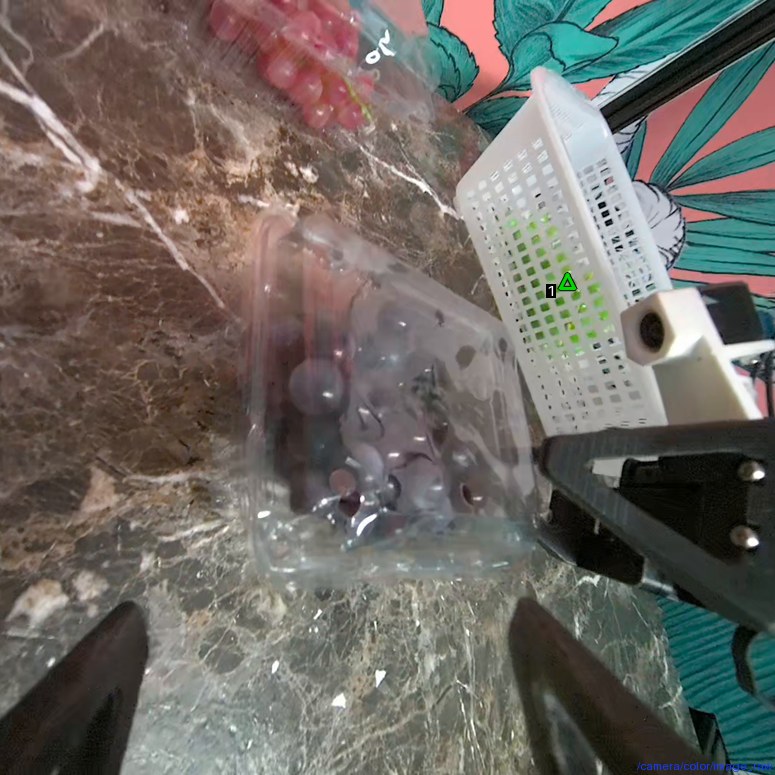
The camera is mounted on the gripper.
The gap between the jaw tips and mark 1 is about 34 centimetres.
